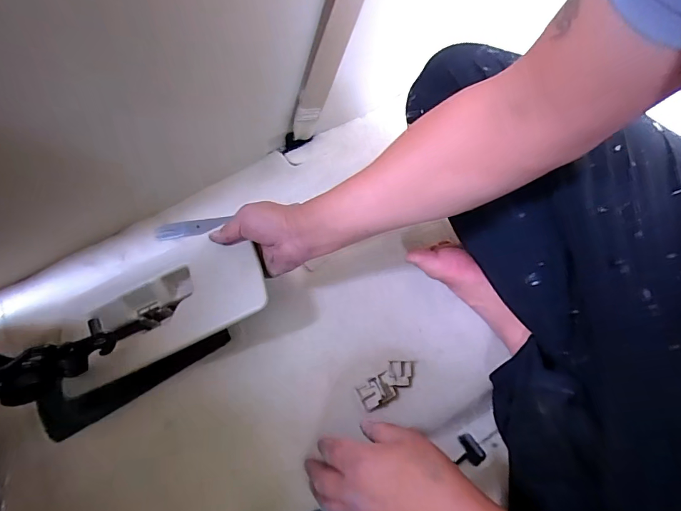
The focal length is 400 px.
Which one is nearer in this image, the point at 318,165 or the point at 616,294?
the point at 616,294

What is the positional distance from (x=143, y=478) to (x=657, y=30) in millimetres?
573

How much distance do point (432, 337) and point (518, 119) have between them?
27.8 cm

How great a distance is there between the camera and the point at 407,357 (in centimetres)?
48.9

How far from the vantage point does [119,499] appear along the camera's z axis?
42.7 centimetres

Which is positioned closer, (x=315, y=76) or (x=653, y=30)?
(x=653, y=30)

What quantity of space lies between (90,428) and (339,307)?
12.49 inches

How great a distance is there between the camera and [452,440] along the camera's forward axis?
47.7 cm

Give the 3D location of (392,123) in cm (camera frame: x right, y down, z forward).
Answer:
(9.2, -23.6, 71.2)

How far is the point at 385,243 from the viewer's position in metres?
0.54

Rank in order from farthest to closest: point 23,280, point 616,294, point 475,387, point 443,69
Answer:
point 23,280 > point 475,387 > point 443,69 > point 616,294

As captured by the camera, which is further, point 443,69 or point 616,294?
point 443,69

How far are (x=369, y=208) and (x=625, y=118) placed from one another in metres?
0.22

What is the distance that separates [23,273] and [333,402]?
17.94 inches

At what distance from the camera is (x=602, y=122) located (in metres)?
0.29

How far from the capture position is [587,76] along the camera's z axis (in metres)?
0.27

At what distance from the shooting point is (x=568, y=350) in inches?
16.28

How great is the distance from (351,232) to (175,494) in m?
0.34

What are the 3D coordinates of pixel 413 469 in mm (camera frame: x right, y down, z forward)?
(63, 185, 345)

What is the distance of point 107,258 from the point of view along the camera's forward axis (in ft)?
1.83

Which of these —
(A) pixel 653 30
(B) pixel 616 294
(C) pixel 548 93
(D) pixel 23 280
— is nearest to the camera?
(A) pixel 653 30

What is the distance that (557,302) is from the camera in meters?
0.41

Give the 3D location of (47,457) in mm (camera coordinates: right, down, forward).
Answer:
(-324, 223, 442)
